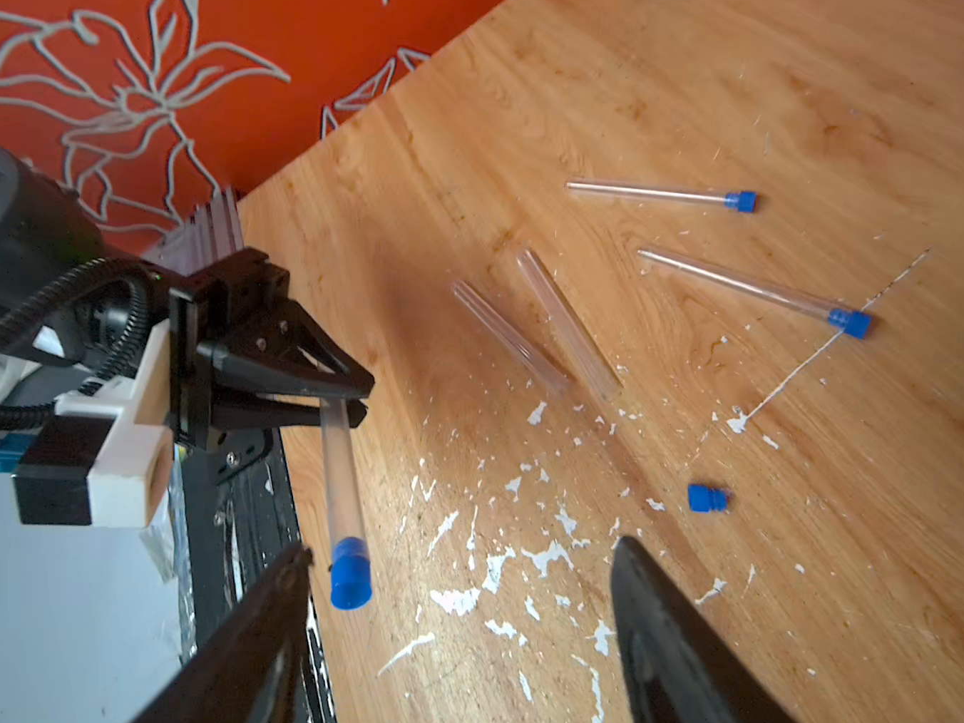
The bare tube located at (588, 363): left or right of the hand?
right
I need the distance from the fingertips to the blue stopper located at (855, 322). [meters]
about 0.34m
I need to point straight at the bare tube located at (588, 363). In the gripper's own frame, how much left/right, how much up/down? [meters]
0.10m to the right, 0.13m down
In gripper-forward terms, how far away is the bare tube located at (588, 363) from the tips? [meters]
about 0.26m
